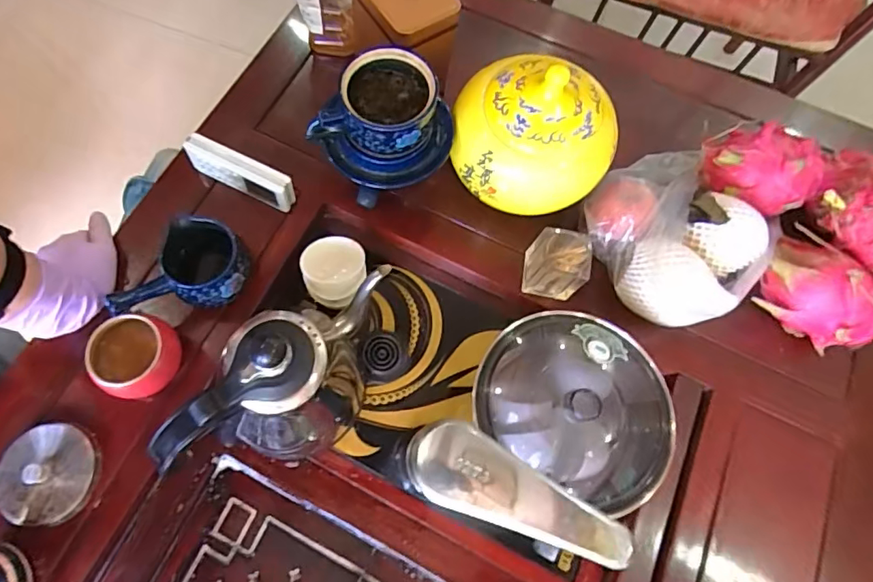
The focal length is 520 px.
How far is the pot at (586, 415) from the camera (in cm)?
46.9
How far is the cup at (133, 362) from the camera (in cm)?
47.4
